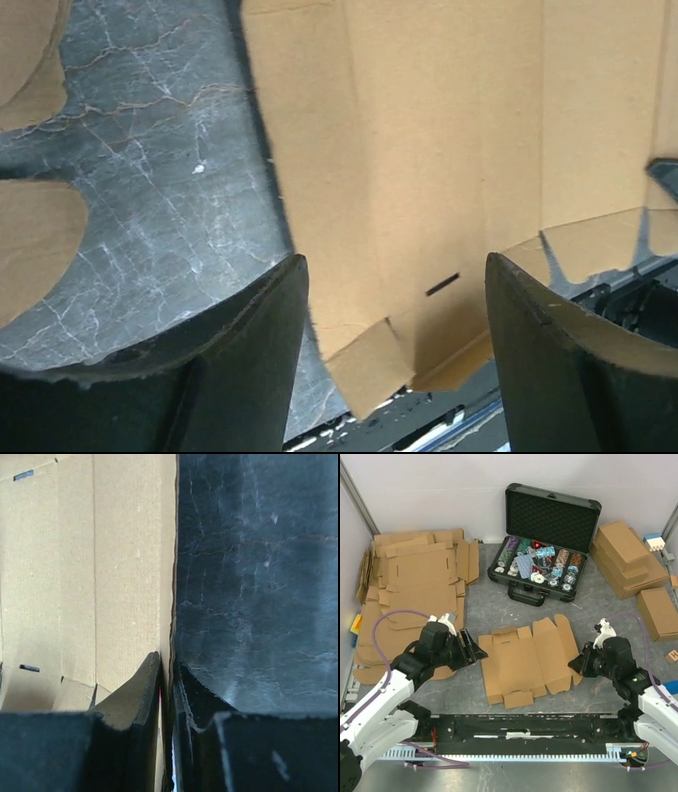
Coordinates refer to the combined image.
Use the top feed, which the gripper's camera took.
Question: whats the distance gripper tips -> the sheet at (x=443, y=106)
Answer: 5.4 in

